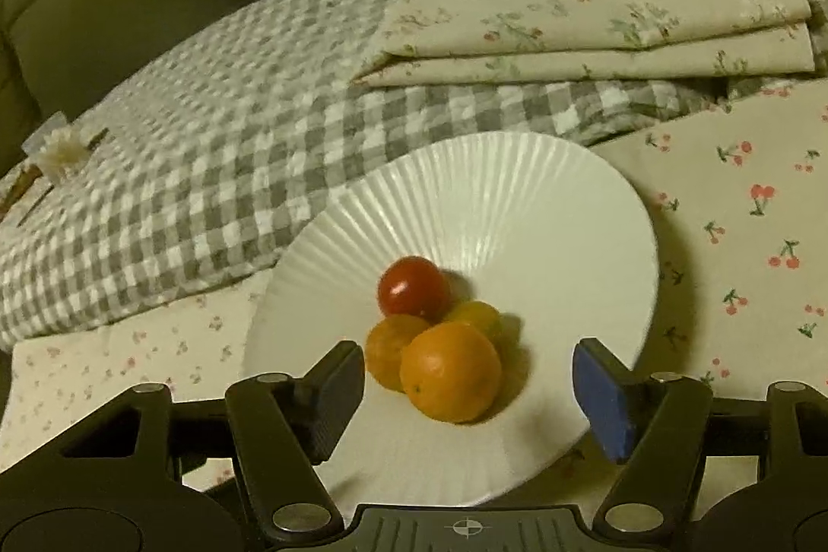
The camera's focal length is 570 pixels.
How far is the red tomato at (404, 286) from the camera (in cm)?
28.1
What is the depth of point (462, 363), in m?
0.21
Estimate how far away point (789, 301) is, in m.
0.21
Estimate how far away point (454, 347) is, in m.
0.22
